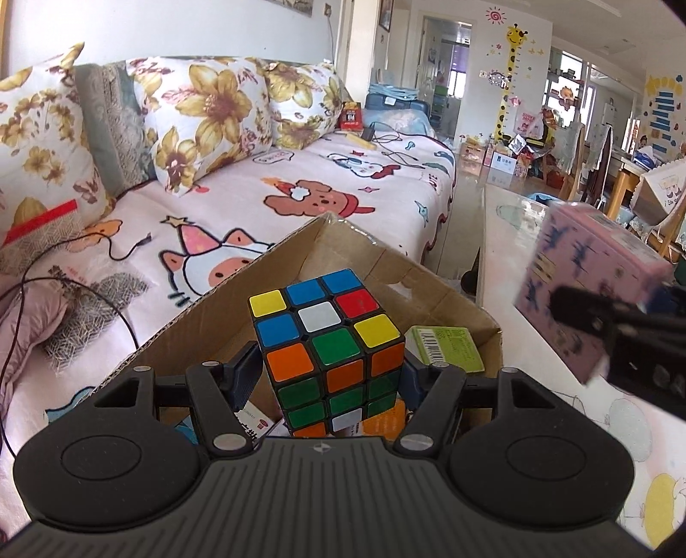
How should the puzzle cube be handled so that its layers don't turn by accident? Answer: Grip it squarely on two opposite faces with light, even pressure and avoid twisting it.
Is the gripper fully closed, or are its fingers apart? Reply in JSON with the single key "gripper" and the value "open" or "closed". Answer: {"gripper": "open"}
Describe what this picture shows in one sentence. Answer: A black gripper holds a colourful puzzle cube over an open cardboard box in a home, with flowery cushions on a seat covered in a cartoon-print cloth behind it.
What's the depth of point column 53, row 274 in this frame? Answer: 36.4 centimetres
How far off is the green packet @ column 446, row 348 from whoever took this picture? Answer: 22.9 centimetres
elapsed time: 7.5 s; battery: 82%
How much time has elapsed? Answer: The elapsed time is 7.5 s.
